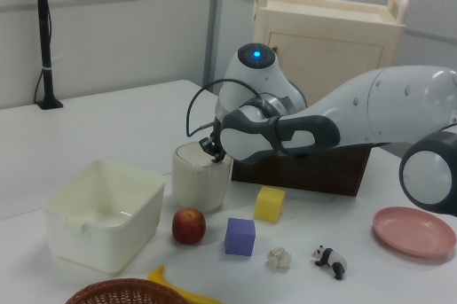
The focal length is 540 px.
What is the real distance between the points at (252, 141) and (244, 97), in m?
0.13
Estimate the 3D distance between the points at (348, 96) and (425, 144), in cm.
17.3
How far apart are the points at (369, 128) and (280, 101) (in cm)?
22.6
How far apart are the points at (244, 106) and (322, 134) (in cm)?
19.6
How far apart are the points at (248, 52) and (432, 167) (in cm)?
44.4
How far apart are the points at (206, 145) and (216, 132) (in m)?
0.05
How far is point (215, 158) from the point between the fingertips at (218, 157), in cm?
2.3
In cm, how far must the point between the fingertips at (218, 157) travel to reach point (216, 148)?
5.5
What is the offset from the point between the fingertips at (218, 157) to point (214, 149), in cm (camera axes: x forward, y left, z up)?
-5.7, 1.2, 1.2
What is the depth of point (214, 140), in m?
1.18
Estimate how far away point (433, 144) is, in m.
0.66
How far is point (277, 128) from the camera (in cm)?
88.1
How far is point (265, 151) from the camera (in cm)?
92.9
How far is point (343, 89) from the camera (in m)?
0.82
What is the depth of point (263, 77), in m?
0.97
